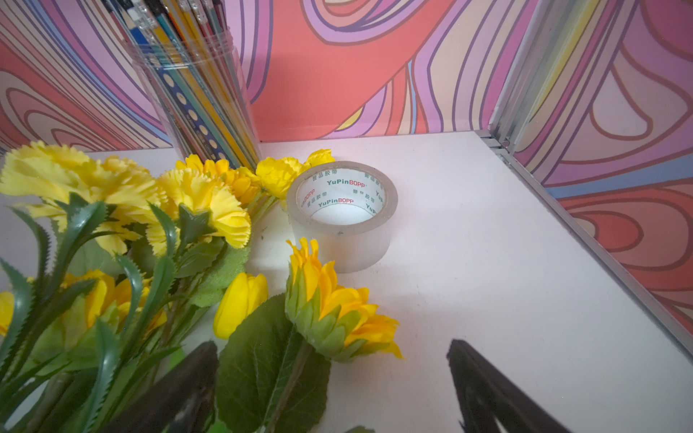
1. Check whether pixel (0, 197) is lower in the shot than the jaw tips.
No.
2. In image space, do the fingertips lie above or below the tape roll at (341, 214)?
Below.
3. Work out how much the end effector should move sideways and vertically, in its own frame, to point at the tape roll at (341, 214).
Right: 0.5 centimetres and down: 2.7 centimetres.
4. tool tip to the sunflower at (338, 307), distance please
3.2 centimetres.
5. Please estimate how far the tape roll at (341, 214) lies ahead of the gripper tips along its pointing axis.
17.2 centimetres.
